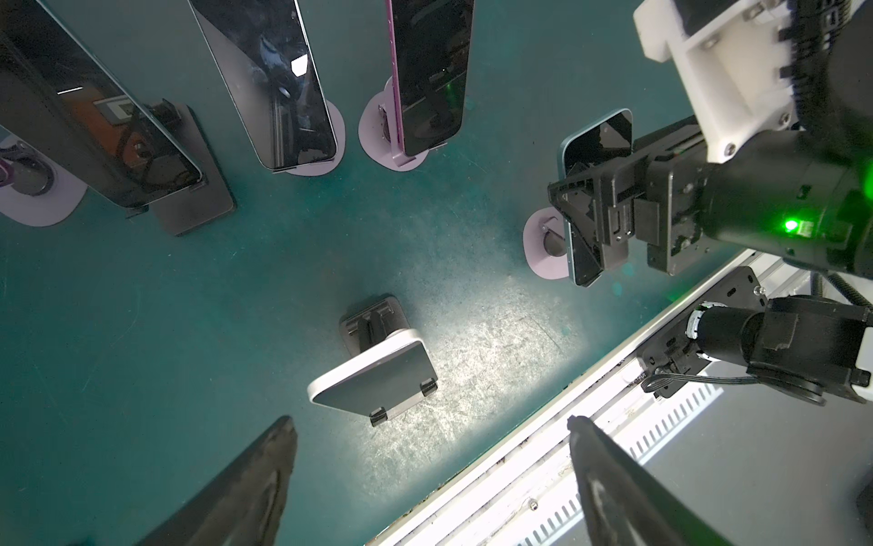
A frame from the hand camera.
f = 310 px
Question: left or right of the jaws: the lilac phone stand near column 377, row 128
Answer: The answer is left.

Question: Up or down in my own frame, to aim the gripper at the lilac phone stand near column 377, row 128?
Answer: Move the gripper up.

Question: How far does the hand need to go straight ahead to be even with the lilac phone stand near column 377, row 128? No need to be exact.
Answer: 31 cm.

